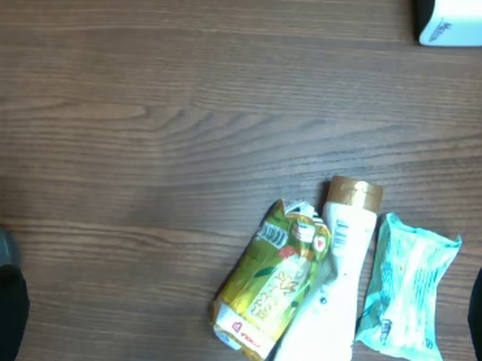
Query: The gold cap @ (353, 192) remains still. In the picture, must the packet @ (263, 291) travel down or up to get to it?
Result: up
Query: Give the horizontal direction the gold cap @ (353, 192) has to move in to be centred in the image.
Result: left
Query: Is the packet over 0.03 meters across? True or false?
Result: true
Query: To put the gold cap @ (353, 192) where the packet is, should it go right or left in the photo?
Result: left
